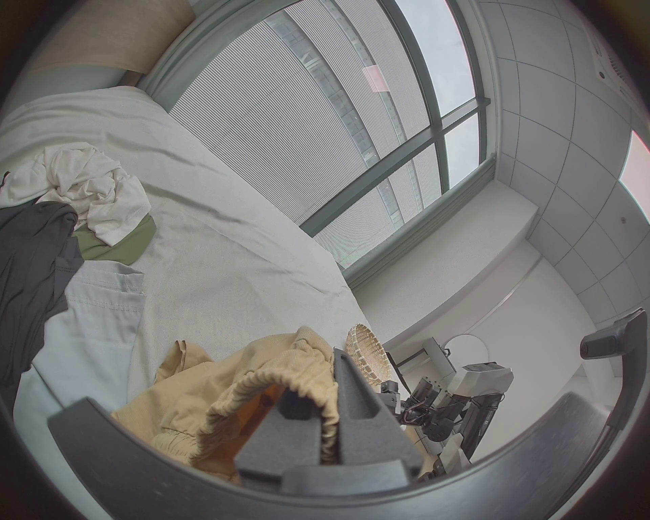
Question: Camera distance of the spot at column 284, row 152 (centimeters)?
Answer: 109.7 cm

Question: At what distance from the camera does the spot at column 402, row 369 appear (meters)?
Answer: 2.070 m

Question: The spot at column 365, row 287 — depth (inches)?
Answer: 86.9 in

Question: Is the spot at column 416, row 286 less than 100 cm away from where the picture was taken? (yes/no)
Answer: No

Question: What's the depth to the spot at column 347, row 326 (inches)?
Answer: 33.4 in

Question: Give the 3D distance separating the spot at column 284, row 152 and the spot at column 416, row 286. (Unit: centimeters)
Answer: 189.3 cm

